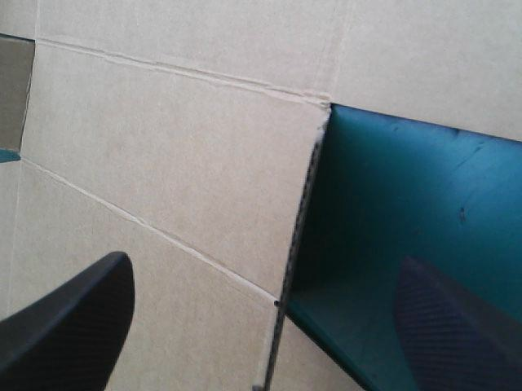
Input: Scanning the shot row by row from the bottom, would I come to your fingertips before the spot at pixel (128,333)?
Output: no
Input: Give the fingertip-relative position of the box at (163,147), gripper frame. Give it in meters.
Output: 0.06 meters to the left; 0.00 meters up; 0.14 meters forward
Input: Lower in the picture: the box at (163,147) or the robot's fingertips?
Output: the robot's fingertips
